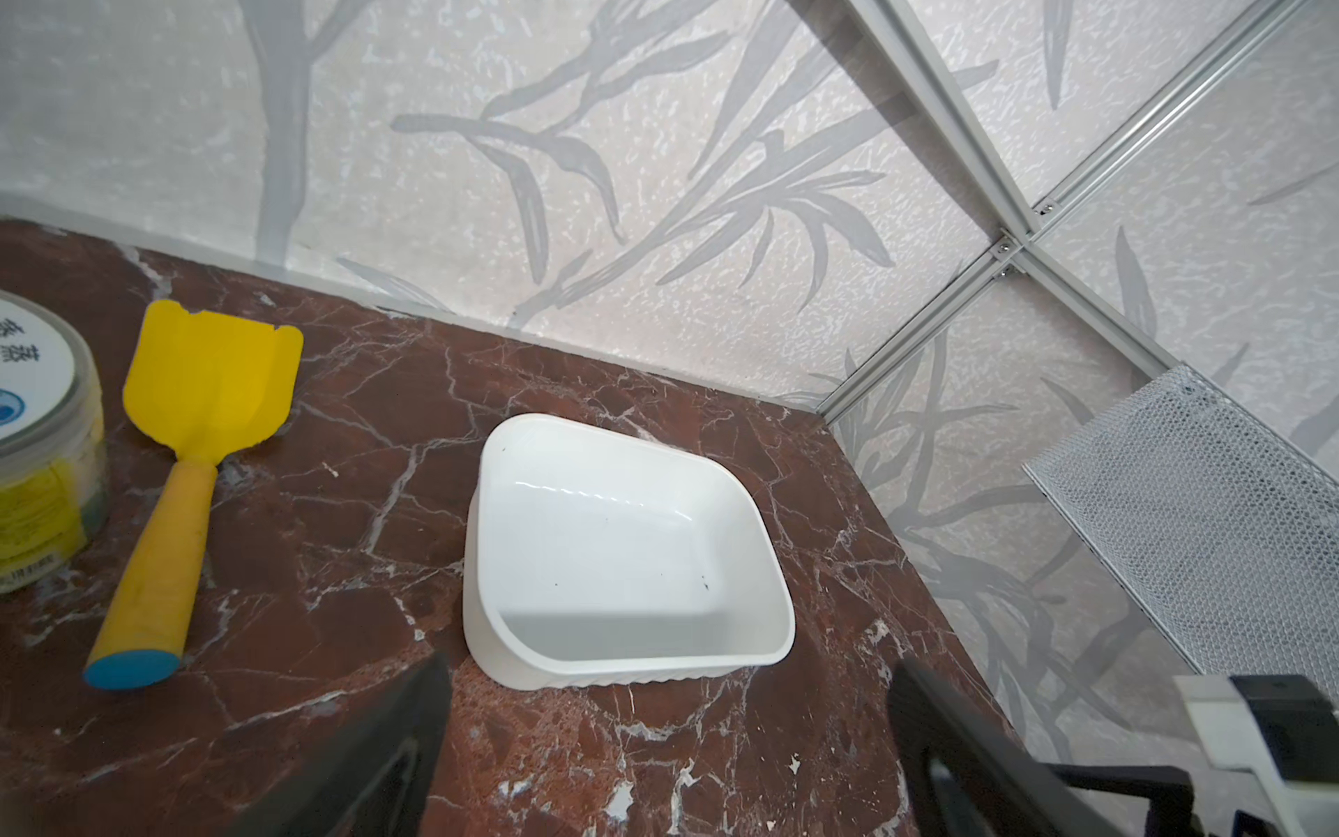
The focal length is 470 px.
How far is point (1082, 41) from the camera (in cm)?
50.1
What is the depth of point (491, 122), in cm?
36.4
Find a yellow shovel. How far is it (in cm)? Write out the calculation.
Position in the image: (211, 376)
Edges: (146, 684), (224, 315)
Size in the image = √((224 - 146)² + (684 - 315)²) = 377 px
Physical size ≈ 19.7 cm
Depth = focal length · physical size / size in the image = 470 · 19.7 / 377 = 24.6 cm
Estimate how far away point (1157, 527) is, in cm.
52.4
